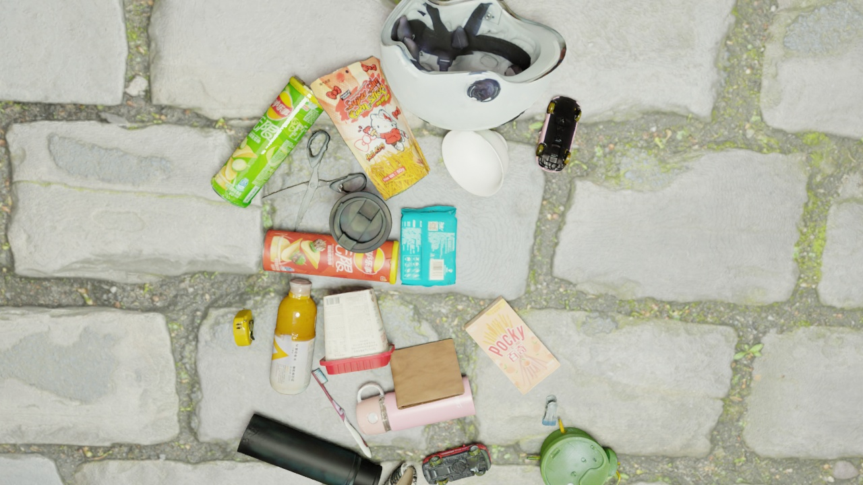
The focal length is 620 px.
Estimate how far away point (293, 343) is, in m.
0.992
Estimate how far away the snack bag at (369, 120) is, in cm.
96.2
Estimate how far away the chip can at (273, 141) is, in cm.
97.0
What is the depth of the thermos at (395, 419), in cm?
105.3
